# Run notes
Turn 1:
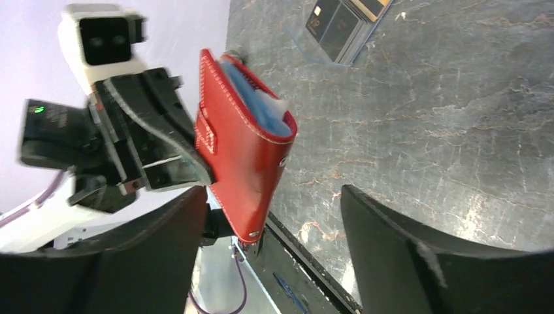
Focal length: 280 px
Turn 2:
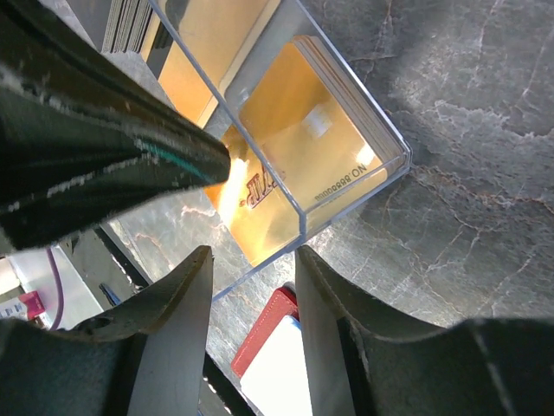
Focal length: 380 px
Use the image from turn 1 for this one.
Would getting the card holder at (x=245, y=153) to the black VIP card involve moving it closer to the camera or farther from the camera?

farther

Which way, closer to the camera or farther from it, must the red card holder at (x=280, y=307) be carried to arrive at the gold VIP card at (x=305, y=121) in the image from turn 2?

closer

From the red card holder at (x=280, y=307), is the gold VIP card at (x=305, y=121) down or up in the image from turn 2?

up

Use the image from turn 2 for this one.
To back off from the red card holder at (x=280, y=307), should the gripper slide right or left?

left

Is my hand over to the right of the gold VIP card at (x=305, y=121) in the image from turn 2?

no

